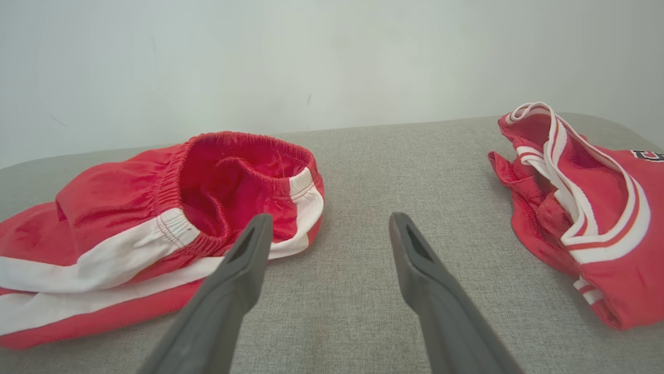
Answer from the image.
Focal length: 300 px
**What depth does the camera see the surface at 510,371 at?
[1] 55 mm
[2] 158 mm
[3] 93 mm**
1

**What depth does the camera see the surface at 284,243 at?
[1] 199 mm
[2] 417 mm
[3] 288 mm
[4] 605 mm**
1

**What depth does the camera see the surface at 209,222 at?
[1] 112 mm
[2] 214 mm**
2

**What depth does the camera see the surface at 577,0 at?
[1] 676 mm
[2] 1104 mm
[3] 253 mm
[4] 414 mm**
4

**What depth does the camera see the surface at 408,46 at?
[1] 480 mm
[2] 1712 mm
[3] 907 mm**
1

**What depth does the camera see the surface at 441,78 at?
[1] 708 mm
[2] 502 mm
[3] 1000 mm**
2

